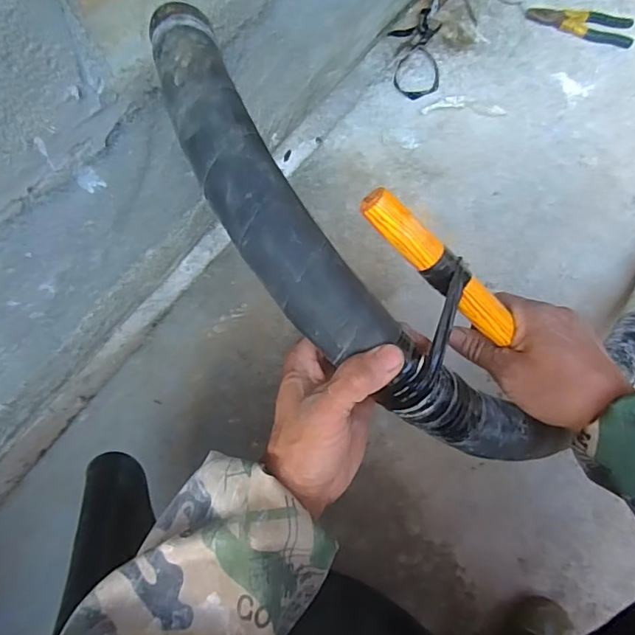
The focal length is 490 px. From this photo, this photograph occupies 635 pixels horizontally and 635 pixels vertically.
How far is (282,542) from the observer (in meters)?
0.291

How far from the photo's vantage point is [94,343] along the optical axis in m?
0.708

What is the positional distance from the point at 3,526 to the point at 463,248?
2.483 feet

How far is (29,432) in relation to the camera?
2.324ft

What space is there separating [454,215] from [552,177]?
177 mm

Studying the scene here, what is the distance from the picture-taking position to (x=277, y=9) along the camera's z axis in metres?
0.544

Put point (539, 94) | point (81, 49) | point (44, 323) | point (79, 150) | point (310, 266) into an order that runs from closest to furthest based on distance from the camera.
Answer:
1. point (310, 266)
2. point (81, 49)
3. point (79, 150)
4. point (44, 323)
5. point (539, 94)

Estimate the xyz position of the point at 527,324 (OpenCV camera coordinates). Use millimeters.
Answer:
(147, 4, 344)

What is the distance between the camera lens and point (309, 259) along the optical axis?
0.284 meters

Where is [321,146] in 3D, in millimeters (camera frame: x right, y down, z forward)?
(7, -293, 814)

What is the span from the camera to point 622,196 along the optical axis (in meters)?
0.799

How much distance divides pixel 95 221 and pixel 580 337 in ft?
1.555

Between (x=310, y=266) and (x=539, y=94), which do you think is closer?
(x=310, y=266)

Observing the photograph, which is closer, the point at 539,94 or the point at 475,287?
the point at 475,287

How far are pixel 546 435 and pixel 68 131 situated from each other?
0.476m

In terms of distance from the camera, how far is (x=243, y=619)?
28.0cm

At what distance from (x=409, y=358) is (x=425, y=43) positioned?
30.08 inches

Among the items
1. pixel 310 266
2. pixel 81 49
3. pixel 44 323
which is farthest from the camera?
pixel 44 323

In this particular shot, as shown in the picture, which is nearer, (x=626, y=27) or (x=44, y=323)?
(x=44, y=323)

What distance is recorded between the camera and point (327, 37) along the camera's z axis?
2.281 feet

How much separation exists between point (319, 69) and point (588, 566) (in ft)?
2.610

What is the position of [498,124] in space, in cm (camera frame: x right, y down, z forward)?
(31.2, -33.3, 81.6)

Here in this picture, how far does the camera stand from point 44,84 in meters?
0.373
